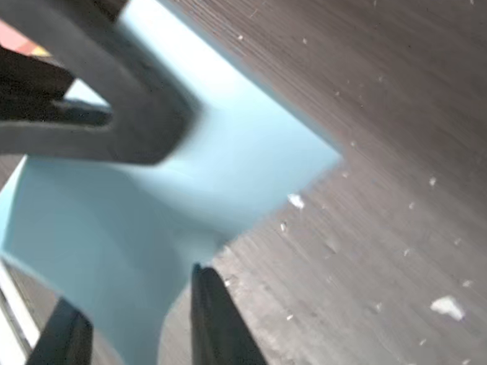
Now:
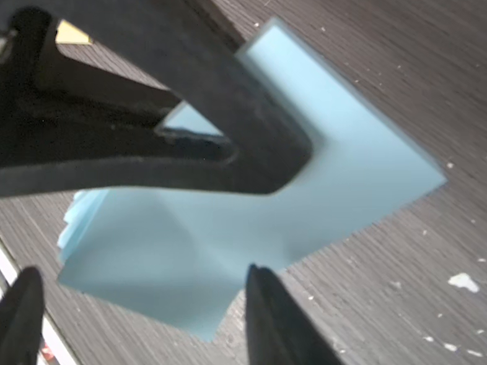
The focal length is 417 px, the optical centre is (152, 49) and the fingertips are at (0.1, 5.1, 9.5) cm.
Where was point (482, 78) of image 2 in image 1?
[464, 91]
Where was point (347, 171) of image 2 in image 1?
[234, 142]
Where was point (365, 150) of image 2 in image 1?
[248, 119]
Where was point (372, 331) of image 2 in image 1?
[351, 357]
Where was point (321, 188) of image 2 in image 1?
[214, 162]
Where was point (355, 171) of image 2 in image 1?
[242, 142]
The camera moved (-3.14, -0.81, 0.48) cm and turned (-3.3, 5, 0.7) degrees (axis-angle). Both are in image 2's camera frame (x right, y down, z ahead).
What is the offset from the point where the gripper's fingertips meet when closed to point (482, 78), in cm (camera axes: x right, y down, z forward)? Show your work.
In image 1: (464, 91)
Lens distortion: small
Corrected for the turn = (464, 91) rotated by (3.3, -5, -0.7) degrees = (410, 62)
Disparity in x = 410 - 482 = -72 px
Pixels from centre = 410 - 152 = 258 px
Depth = (focal length × move right - pixels from centre × move ahead) / disparity = (417 × (-3.14) - 258 × 0.48) / (-72) = (-1309.38 - 123.84) / (-72) = -1433.22 / (-72) = 19.9 cm
Right of the camera = (x - centre x) × depth / focal length = (482 - 152) × 19.9 / 417 = 15.7 cm
Down from the camera = (y - centre y) × depth / focal length = (78 - 49) × 19.9 / 417 = 1.4 cm
Offset = (right, down, depth) - fingertips = (15.7, 1.4, 19.9) - (0.1, 5.1, 9.5) = (15.6, -3.7, 10.4) cm
Between the fingers? no
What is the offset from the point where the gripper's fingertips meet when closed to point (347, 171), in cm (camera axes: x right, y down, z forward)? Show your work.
In image 1: (234, 142)
Lens distortion: small
Corrected for the turn = (234, 142) rotated by (3.3, -5, -0.7) degrees = (197, 115)
Disparity in x = 197 - 347 = -150 px
Pixels from centre = 197 - 152 = 45 px
Depth = (focal length × move right - pixels from centre × move ahead) / disparity = (417 × (-3.14) - 45 × 0.48) / (-150) = (-1309.38 - 21.6) / (-150) = -1330.98 / (-150) = 8.9 cm
Right of the camera ≈ 4.2 cm
Down from the camera ≈ 2.4 cm
Offset = (right, down, depth) - fingertips = (4.2, 2.4, 8.9) - (0.1, 5.1, 9.5) = (4.1, -2.7, -0.6) cm
Between the fingers? no
